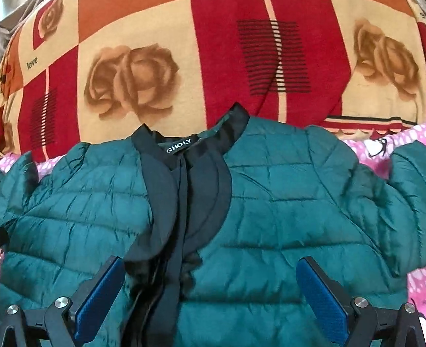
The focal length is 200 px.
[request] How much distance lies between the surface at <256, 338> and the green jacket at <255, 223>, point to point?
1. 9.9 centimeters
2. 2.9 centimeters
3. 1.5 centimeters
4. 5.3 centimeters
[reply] 1
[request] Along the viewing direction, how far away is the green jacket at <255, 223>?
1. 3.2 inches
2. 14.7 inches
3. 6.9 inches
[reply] 3
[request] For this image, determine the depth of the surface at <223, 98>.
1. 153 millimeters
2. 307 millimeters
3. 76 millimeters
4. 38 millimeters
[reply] 2
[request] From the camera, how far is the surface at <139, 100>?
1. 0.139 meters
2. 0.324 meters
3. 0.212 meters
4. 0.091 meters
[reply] 2
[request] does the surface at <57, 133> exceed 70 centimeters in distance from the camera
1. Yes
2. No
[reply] 2
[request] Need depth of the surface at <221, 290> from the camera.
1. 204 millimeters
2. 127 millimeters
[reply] 2
